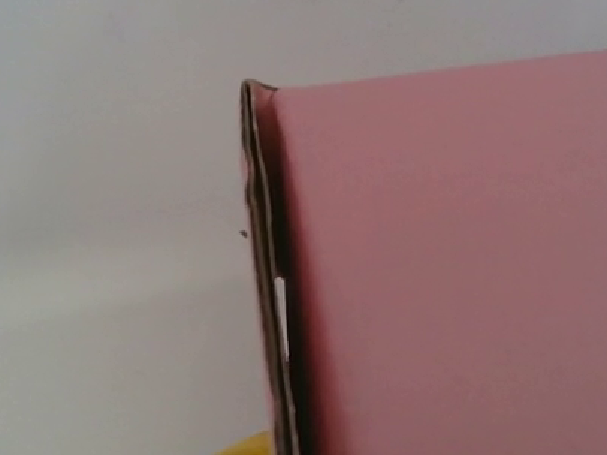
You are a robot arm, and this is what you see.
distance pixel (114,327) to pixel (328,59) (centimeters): 16
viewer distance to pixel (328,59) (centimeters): 28
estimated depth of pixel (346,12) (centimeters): 29
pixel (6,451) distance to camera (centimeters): 22
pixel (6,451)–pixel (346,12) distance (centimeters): 24
